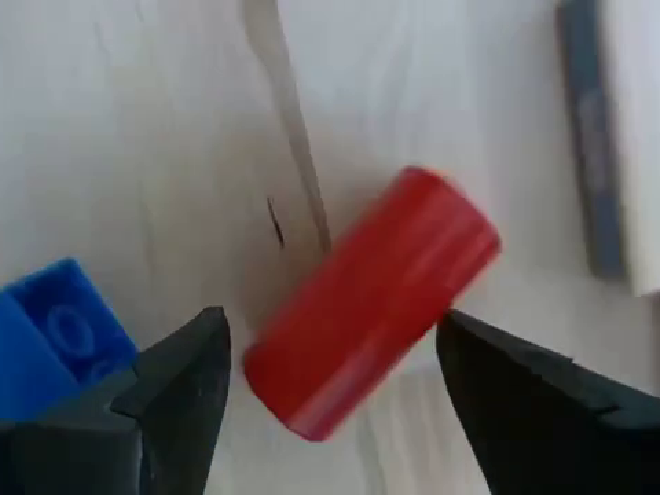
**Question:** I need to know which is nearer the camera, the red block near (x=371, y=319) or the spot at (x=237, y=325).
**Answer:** The nearer one is the red block near (x=371, y=319).

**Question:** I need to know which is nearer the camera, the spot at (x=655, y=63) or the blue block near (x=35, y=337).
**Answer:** The nearer one is the blue block near (x=35, y=337).

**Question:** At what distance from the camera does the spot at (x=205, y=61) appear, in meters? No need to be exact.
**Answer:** About 0.11 meters.

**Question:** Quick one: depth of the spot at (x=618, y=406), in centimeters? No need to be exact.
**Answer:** It's about 6 centimeters away.

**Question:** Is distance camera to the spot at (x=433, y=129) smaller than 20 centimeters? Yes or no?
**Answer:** Yes.

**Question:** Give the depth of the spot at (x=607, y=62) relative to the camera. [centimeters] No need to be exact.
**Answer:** 11 centimeters.

